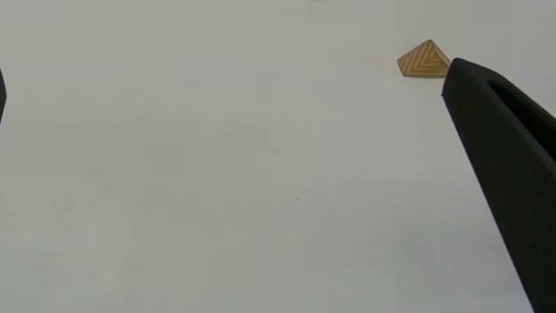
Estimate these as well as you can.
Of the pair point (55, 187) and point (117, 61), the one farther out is point (117, 61).
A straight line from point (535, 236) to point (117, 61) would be 46.7 centimeters long.
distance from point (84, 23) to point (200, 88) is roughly 15.7 centimeters
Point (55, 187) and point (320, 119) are 21.4 centimeters apart.
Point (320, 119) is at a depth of 48.3 centimeters.
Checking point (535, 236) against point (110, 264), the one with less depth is point (535, 236).
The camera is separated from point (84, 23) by 55.6 centimeters.
